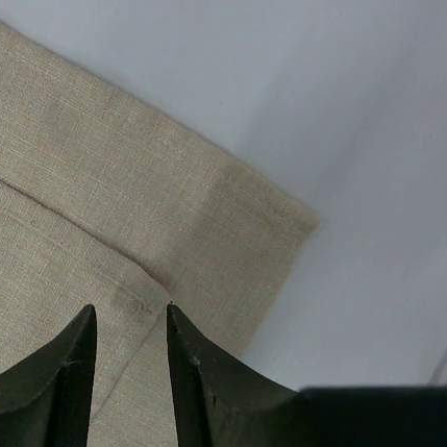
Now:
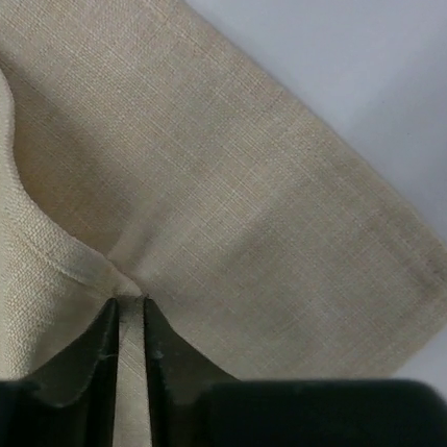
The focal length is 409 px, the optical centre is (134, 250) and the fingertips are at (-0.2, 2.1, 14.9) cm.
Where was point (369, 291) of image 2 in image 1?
[231, 240]
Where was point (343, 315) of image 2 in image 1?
[217, 265]
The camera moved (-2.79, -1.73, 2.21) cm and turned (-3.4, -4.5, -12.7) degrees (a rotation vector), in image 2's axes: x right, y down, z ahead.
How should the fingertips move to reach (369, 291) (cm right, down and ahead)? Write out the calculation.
In image 1: (231, 240)
Lens distortion: small
With the camera's turn undone = (231, 240) rotated by (3.4, 4.5, 12.7) degrees = (268, 241)
Shift in x = 268 - 369 = -101 px
Pixels from centre = 268 - 134 = 134 px
Depth = (focal length · move right - pixels from centre · move ahead) / shift = (409 · (-2.79) - 134 · 2.21) / (-101) = (-1141.11 - 296.14) / (-101) = -1437.25 / (-101) = 14.2 cm
Right of the camera = (x - centre x) · depth / focal length = (369 - 134) · 14.2 / 409 = 8.2 cm
Down from the camera = (y - centre y) · depth / focal length = (291 - 250) · 14.2 / 409 = 1.4 cm
From the fingertips = (right, down, depth) - fingertips = (8.2, 1.4, 14.2) - (-0.2, 2.1, 14.9) = (8.4, -0.7, -0.7) cm
Between the fingers? no
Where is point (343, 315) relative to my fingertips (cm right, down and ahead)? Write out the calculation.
In image 1: (217, 265)
Lens distortion: small
With the camera's turn undone = (217, 265) rotated by (3.4, 4.5, 12.7) degrees = (248, 263)
Shift in x = 248 - 343 = -95 px
Pixels from centre = 248 - 134 = 114 px
Depth = (focal length · move right - pixels from centre · move ahead) / shift = (409 · (-2.79) - 114 · 2.21) / (-95) = (-1141.11 - 251.94) / (-95) = -1393.05 / (-95) = 14.7 cm
Right of the camera = (x - centre x) · depth / focal length = (343 - 134) · 14.7 / 409 = 7.5 cm
Down from the camera = (y - centre y) · depth / focal length = (315 - 250) · 14.7 / 409 = 2.3 cm
From the fingertips = (right, down, depth) - fingertips = (7.5, 2.3, 14.7) - (-0.2, 2.1, 14.9) = (7.7, 0.2, -0.2) cm
Between the fingers? no
